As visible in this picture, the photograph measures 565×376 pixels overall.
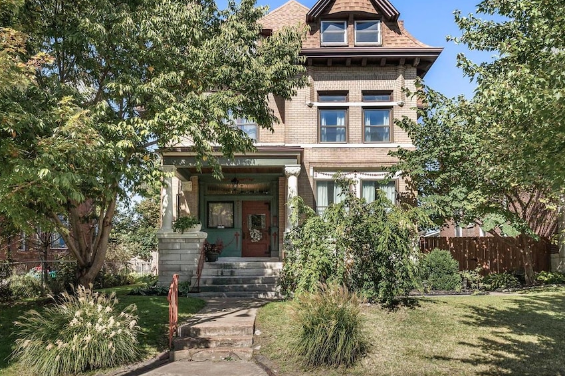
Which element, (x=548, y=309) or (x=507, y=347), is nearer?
(x=507, y=347)

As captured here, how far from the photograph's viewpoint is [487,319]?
10.2 m

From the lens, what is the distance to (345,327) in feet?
26.0

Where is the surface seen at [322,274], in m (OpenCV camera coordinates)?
(0.91, 1.94, 10.42)

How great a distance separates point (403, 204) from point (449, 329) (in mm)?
7792

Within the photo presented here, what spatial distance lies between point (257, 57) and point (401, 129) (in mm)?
7122

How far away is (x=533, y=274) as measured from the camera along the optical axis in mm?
16663

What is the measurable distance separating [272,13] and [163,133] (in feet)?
43.2

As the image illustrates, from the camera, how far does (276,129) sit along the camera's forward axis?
1876 centimetres

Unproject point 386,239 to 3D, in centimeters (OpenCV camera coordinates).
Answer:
(235, 116, 1039)

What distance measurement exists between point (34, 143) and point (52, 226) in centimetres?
253

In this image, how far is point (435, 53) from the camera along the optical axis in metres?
17.8

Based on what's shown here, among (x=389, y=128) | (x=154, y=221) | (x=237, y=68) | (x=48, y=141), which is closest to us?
(x=48, y=141)

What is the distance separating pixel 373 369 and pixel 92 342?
4.76 meters

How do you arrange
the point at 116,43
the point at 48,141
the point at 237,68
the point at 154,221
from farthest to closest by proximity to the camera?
the point at 154,221 > the point at 237,68 > the point at 116,43 > the point at 48,141

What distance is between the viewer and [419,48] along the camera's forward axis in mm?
17651

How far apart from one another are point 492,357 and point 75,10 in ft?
37.4

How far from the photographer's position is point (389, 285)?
10.7 m

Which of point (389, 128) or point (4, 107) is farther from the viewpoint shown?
point (389, 128)

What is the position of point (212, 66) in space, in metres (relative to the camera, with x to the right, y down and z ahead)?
(-1.88, -3.27, 12.18)

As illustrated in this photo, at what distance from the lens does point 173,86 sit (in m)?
11.6

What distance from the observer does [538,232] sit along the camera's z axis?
18776 millimetres

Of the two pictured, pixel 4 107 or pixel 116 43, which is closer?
pixel 4 107
